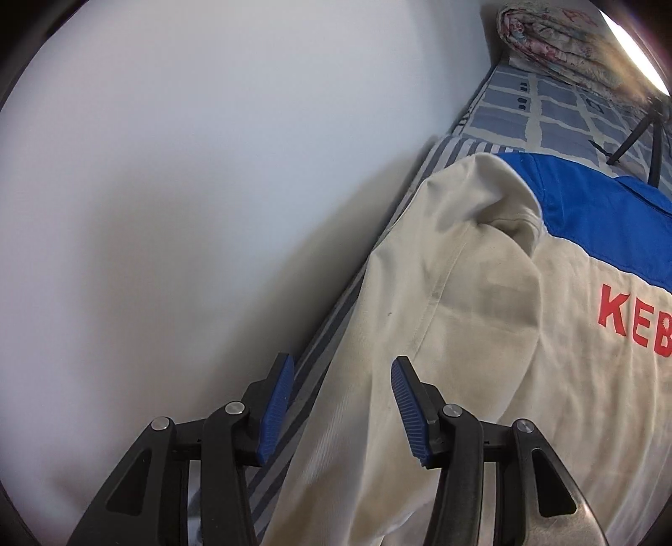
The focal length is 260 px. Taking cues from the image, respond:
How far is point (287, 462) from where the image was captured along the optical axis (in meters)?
0.211

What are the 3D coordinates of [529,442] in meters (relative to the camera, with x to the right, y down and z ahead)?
(0.064, 0.051, 0.057)

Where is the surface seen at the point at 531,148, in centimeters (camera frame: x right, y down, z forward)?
(33.0, -24.2, 29.9)

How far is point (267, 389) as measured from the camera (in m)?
0.095

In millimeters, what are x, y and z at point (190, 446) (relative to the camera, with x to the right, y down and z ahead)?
(-50, 52, 64)

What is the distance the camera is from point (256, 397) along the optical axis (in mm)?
90

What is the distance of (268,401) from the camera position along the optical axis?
0.286 feet

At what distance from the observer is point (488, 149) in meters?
0.307

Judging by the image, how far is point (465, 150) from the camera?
1.017 feet

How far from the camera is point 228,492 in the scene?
0.146ft

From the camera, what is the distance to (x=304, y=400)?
9.26 inches

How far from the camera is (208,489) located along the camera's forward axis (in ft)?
0.145
